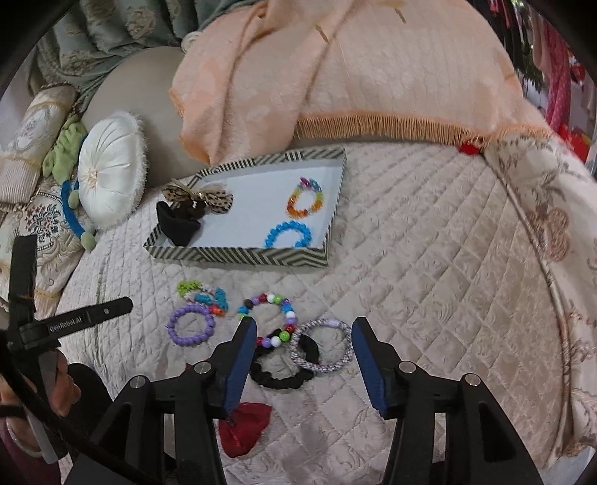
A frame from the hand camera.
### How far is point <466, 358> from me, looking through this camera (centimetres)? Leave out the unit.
15.8

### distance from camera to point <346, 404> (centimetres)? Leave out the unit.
16.8

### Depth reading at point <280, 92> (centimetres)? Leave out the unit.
36.2

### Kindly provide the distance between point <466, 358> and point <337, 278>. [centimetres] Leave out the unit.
16.3

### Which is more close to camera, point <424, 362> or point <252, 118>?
point <424, 362>

